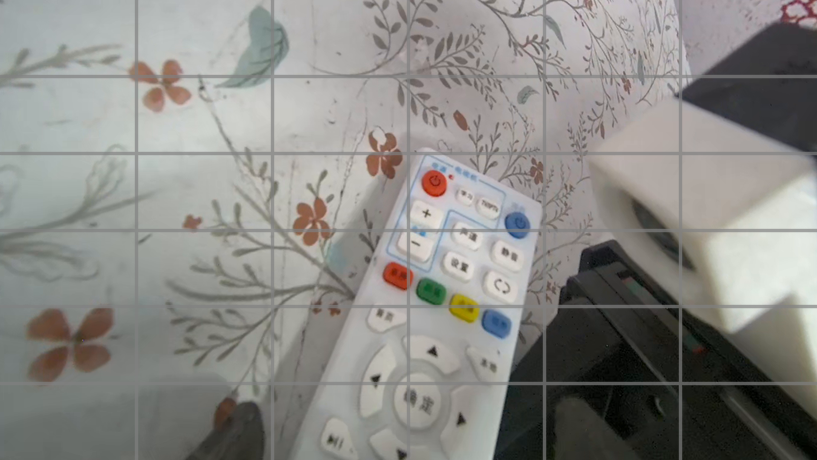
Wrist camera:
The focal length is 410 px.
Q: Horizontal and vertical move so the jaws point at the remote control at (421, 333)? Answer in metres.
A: 0.003 right, 0.004 up
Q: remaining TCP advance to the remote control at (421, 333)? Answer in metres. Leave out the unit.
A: 0.022
